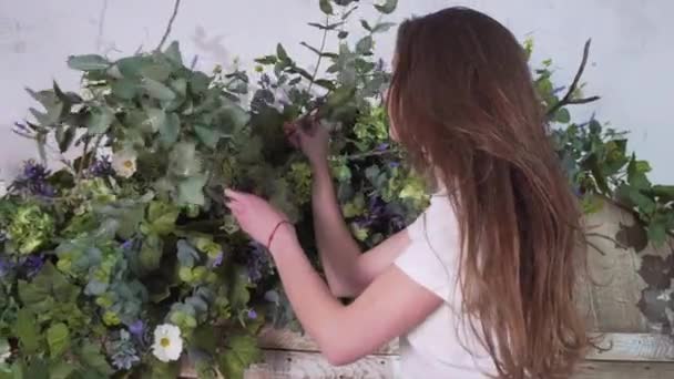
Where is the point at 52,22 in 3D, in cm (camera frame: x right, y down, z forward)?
(-44, -26, 134)

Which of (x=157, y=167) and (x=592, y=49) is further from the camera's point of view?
(x=592, y=49)

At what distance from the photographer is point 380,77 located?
3.57ft

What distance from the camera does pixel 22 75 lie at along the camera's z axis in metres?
1.34

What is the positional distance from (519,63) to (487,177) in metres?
0.14

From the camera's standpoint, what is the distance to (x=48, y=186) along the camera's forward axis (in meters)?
1.06

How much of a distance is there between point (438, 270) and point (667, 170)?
67 cm

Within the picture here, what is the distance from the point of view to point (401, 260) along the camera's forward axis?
87 centimetres

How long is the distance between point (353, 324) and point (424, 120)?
212mm

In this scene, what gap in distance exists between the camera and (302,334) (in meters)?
1.01

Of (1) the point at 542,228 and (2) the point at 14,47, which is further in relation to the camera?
(2) the point at 14,47

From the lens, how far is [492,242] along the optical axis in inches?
33.2

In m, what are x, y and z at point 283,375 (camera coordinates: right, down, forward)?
(-0.06, 0.22, 1.03)

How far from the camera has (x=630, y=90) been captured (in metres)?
1.36

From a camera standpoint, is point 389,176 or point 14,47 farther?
point 14,47

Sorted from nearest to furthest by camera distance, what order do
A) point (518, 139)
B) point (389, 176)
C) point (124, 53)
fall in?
point (518, 139) → point (389, 176) → point (124, 53)

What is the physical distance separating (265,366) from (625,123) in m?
0.70

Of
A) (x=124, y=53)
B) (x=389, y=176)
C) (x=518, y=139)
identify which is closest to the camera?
(x=518, y=139)

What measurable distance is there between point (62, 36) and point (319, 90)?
42cm

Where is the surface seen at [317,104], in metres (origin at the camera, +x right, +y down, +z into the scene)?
(-0.02, -0.10, 1.08)

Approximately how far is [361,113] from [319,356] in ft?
0.98

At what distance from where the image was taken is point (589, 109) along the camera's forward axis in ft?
4.44

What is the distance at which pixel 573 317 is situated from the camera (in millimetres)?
919
